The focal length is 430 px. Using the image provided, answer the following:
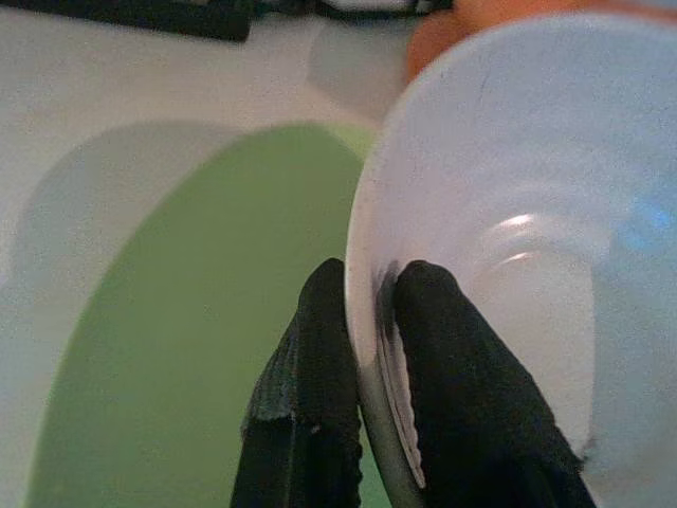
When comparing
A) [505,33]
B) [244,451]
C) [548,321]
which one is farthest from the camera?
[548,321]

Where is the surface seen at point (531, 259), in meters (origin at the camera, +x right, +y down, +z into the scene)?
(0.062, 0.000, 0.141)

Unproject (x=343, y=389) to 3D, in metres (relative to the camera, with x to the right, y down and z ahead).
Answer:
(0.000, 0.019, 0.064)

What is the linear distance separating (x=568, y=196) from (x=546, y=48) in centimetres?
5.2

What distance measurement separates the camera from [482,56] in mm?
101

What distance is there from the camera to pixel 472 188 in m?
0.129

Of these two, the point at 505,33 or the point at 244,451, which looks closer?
the point at 244,451

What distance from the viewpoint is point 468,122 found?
113 mm

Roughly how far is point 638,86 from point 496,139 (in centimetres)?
4.2

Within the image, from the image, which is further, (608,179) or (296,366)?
(608,179)

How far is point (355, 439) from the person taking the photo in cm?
6.1

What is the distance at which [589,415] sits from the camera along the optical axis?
0.409ft

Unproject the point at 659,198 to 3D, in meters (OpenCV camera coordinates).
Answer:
(0.101, -0.020, 0.136)

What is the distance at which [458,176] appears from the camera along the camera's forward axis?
0.123m

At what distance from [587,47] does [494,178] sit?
0.135 ft

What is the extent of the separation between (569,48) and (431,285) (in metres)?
0.080

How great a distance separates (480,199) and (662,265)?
0.064m

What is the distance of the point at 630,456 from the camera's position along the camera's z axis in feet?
0.392

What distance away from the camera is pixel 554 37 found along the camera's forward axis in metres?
0.107

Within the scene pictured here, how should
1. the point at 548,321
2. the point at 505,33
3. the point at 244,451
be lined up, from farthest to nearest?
the point at 548,321 → the point at 505,33 → the point at 244,451

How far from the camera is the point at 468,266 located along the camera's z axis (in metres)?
0.135

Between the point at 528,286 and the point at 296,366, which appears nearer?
the point at 296,366
